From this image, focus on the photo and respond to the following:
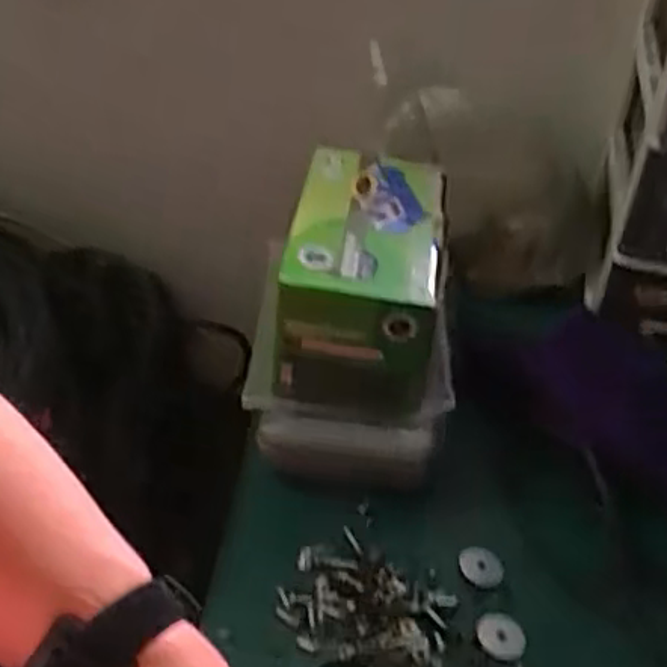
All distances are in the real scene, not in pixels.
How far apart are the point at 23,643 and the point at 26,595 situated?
0.02 m

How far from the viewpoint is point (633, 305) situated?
2.352 ft

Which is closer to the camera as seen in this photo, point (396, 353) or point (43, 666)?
point (43, 666)

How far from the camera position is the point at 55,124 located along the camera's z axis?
1173 millimetres

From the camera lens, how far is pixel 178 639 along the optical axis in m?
0.34

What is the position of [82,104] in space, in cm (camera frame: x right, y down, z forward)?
(-31.2, -28.2, 113.8)

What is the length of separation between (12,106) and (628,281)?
81.9cm

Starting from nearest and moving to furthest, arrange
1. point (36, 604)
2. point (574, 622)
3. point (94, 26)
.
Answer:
point (36, 604), point (574, 622), point (94, 26)

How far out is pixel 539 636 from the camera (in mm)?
547

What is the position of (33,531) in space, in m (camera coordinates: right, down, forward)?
(-0.113, 0.075, 0.334)

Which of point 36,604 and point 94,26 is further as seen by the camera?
point 94,26

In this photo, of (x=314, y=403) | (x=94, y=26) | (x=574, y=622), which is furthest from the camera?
(x=94, y=26)

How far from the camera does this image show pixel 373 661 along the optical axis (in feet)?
1.71

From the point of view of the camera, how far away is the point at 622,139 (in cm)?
80.9

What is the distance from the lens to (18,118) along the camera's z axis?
46.08 inches

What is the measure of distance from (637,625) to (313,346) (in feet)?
0.90

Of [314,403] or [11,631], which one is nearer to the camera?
[11,631]

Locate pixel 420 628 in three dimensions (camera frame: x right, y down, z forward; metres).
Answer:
(0.053, 0.182, 0.540)

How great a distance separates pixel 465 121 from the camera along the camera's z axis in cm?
75.4

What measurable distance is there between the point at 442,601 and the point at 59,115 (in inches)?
33.70

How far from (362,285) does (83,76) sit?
0.65 meters

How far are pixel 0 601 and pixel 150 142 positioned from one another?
0.84m

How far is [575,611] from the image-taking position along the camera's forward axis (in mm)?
561
